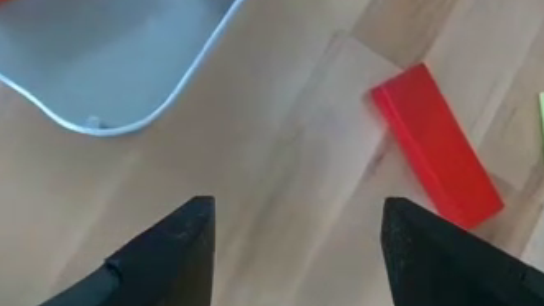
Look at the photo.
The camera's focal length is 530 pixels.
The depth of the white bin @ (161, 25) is 23.1 cm.
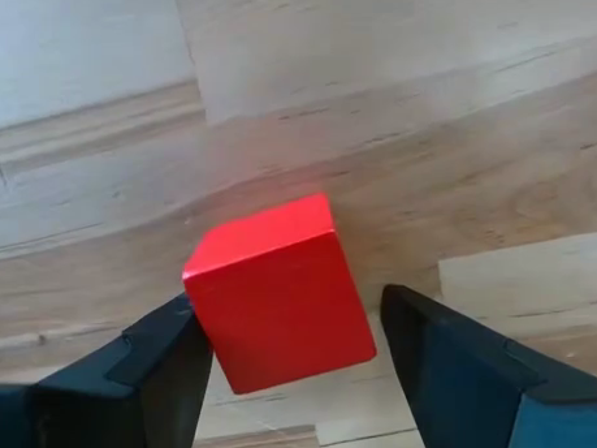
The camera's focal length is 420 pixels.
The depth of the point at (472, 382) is 7.1 cm.
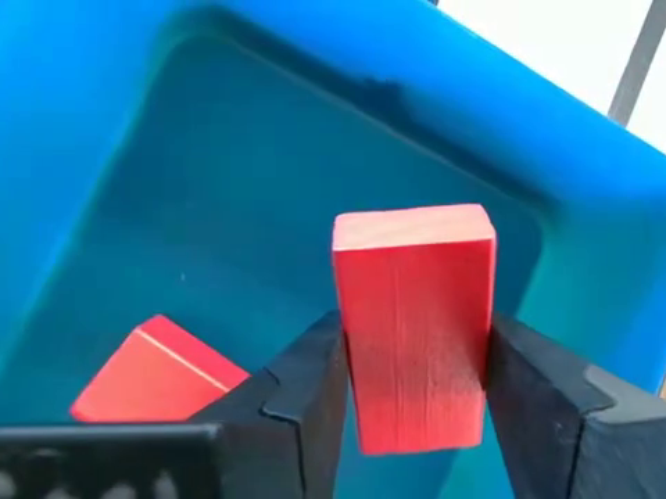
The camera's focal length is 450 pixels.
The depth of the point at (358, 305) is 8.7 cm.
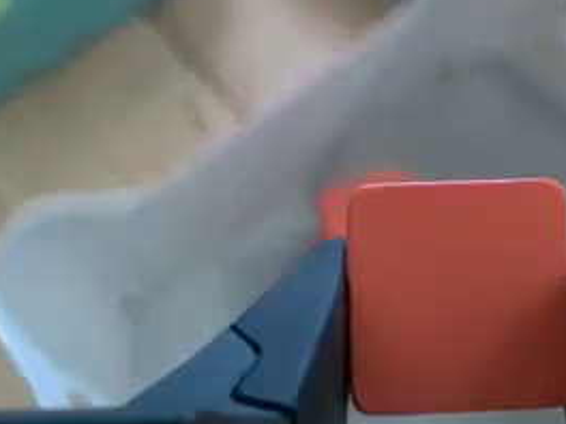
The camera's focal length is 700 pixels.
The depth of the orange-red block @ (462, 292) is 9.0 cm.
